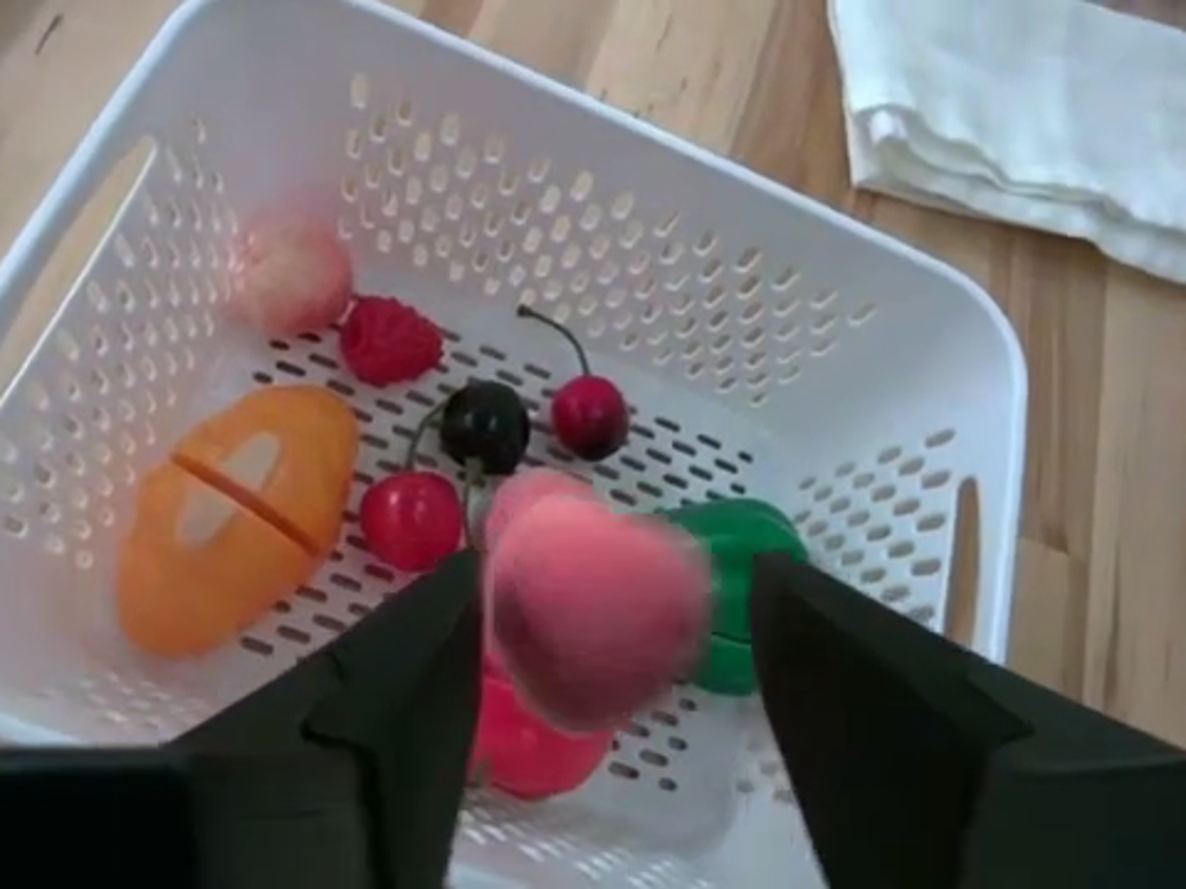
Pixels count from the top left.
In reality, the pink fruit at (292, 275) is 3.0 cm wide.
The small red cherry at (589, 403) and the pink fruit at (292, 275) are 8.4 cm apart.
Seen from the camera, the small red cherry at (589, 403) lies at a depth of 22.0 cm.
